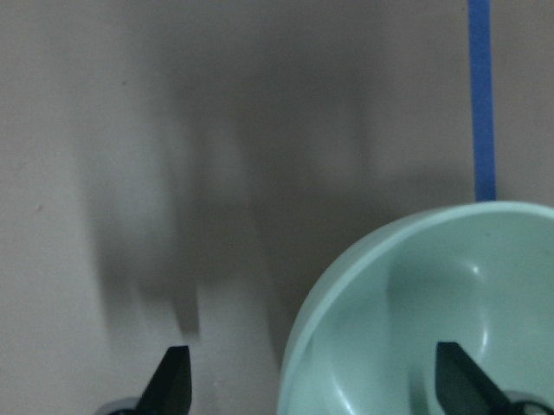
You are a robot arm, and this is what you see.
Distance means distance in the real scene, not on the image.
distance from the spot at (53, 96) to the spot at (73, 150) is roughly 2 centimeters
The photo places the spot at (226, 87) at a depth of 16 centimeters.
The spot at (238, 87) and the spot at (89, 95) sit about 6 centimeters from each other.
